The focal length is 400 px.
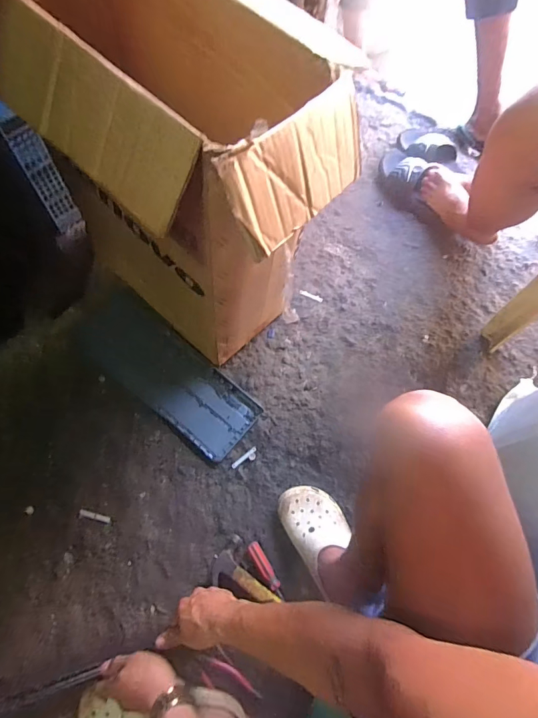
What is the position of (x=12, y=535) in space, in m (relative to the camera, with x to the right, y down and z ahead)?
(-0.465, 0.319, 0.720)

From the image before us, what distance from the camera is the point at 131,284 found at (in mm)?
882

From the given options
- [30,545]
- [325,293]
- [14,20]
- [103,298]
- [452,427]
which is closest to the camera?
[452,427]

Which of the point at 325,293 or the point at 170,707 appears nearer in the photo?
the point at 170,707

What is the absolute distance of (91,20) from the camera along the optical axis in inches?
24.47

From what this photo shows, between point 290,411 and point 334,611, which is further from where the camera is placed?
point 290,411

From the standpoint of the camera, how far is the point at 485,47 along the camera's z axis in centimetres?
100.3

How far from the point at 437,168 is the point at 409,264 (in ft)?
0.914

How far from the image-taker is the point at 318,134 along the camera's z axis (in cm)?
43.5

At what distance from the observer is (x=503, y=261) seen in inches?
40.71

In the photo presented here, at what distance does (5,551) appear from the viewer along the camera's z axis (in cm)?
70.7

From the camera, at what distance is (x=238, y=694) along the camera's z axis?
67.2cm

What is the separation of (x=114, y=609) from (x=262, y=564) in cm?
26.3

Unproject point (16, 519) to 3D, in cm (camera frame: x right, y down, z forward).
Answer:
(-46.6, 29.6, 73.4)

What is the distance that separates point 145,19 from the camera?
57.8cm

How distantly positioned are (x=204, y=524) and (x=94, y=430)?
0.291 meters

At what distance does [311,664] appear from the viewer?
0.378 m

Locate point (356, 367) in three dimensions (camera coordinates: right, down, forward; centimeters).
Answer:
(20.1, 2.1, 91.4)

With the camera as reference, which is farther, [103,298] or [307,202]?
[103,298]

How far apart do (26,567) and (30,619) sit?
0.271 feet

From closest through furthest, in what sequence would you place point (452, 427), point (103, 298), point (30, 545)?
point (452, 427), point (30, 545), point (103, 298)

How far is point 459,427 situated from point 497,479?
58 millimetres

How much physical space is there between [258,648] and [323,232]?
35.79 inches
